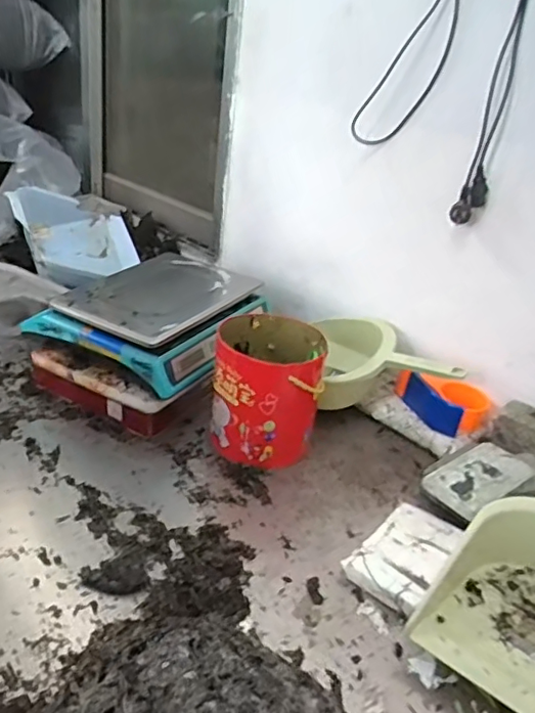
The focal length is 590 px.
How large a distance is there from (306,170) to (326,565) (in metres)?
0.737

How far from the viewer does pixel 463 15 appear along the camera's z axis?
0.864 meters

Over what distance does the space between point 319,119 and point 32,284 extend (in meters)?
0.634

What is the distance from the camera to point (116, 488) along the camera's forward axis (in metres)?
0.822

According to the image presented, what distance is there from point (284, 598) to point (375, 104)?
776 millimetres

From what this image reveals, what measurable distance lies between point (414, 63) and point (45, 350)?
0.769m

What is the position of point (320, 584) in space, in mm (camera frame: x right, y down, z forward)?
(62, 273, 721)

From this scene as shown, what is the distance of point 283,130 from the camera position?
1.157 meters

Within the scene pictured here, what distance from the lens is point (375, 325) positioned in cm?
106.7

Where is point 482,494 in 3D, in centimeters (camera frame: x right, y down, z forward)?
(27.7, 17.9, 79.3)

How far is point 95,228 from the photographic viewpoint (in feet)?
4.462

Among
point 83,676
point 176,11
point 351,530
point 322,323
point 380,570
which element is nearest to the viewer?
point 83,676

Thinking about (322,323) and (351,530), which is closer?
(351,530)

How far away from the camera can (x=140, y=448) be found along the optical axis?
2.987 feet

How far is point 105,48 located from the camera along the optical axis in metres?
1.601

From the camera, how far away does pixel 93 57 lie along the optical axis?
161.0 cm

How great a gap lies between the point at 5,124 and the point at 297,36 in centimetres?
85.7

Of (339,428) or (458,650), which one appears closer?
(458,650)

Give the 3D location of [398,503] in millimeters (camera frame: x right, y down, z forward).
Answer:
(179, 203, 838)

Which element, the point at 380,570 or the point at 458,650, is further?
the point at 380,570

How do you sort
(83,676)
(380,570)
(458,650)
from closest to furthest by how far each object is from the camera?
(83,676), (458,650), (380,570)

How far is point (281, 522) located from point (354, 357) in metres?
0.407

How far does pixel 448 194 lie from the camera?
0.947 metres
